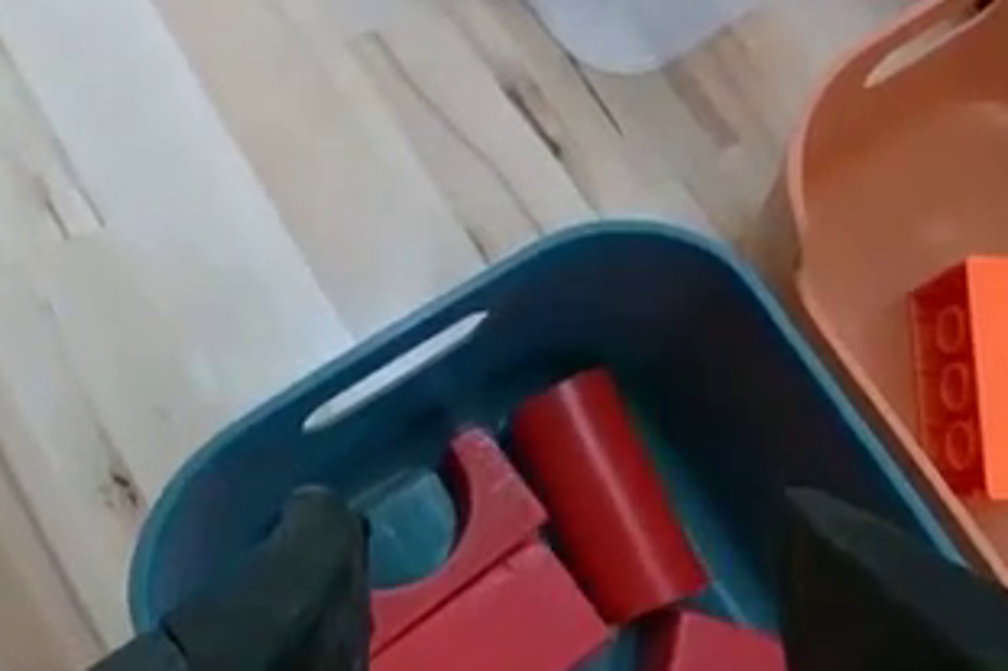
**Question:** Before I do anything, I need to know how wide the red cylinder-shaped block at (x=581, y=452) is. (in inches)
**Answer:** 1.1 inches.

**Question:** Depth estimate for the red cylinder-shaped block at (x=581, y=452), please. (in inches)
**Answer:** 10.1 inches.

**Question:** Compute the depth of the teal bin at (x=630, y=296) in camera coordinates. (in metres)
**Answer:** 0.246 metres.

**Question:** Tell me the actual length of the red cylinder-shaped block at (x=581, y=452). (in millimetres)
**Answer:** 57 millimetres.

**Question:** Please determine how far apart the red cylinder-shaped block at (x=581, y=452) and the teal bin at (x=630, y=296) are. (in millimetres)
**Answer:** 40 millimetres.

